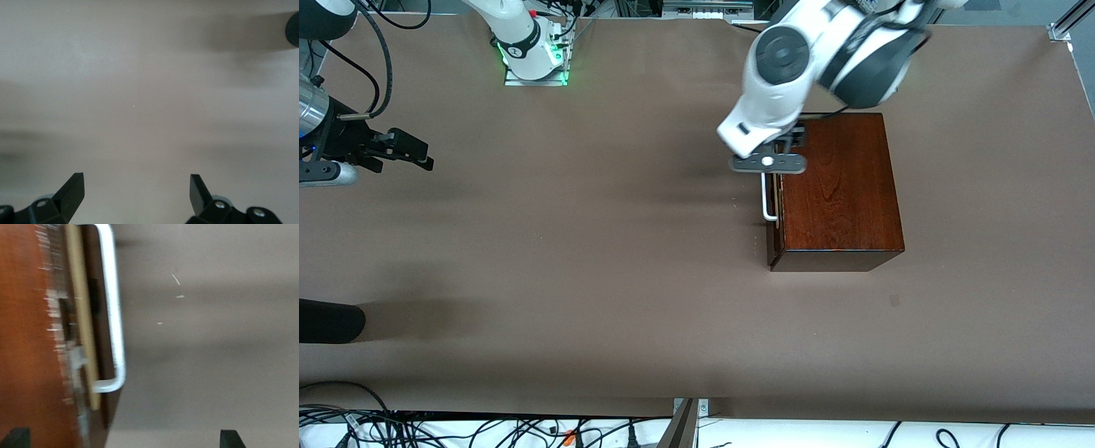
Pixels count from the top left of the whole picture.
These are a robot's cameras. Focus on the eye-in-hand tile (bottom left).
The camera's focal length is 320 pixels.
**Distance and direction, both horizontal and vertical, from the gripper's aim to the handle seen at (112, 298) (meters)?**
0.019 to the left, 0.066 up

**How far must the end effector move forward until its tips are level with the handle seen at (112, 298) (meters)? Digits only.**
0.118

